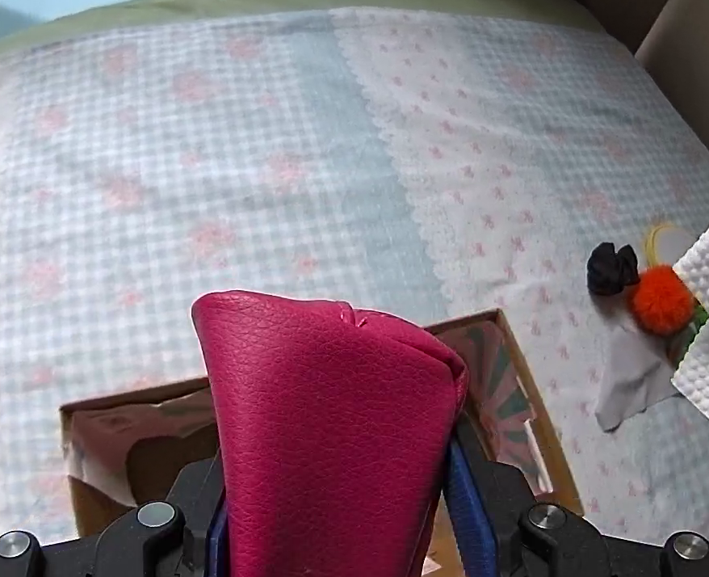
Please tell me whether the open brown cardboard box at x=522, y=416 or the soft zip pouch at x=328, y=496 is farther from the camera.
Answer:
open brown cardboard box
Depth estimate for point x=459, y=212, please. Measure in inches.
Answer:
20.0
Range to point x=296, y=450? Measure in inches.
Answer:
3.4
From the soft zip pouch at x=328, y=496, how far is the open brown cardboard box at x=522, y=416? Measure in inches.
Answer:
11.6
which is deeper point x=278, y=530 or point x=569, y=440
Answer:
point x=569, y=440
How far would I have to move to get from point x=278, y=530 to point x=222, y=381 in a straight line? Measure in inches.
Answer:
1.1
Can you tell if point x=380, y=229 is more than 40 in away from the camera?
Answer:
no
